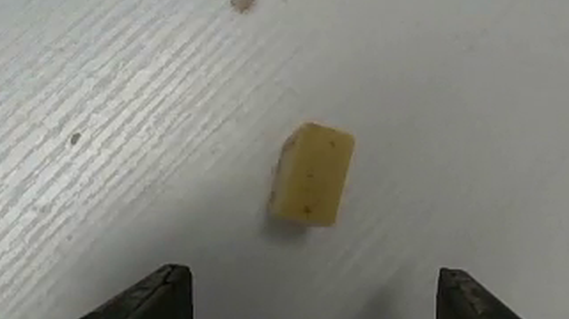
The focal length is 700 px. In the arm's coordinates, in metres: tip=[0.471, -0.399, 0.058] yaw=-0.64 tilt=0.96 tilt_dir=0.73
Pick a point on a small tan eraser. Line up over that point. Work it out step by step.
Small tan eraser: at (312, 174)
Spot straight below the gripper: (280, 274)
Offset right in the picture ~ 0.004 m
Offset up in the picture ~ 0.024 m
Picture right, in the arm's axes = (cos(yaw), sin(yaw)) = (cos(-0.64), sin(-0.64)) = (0.802, -0.597)
Picture up, in the arm's axes = (-sin(yaw), cos(yaw)) = (0.597, 0.802)
Move = offset right * picture right + offset up * picture up = 0.004 * (0.802, -0.597) + 0.024 * (0.597, 0.802) = (0.018, 0.017) m
Target = tip + move = (0.471, -0.399) + (0.018, 0.017) = (0.489, -0.382) m
Length of the move = sqrt(0.018**2 + 0.017**2) = 0.025 m
Already lined up (within 0.02 m)? 0.025 >= 0.02, so no
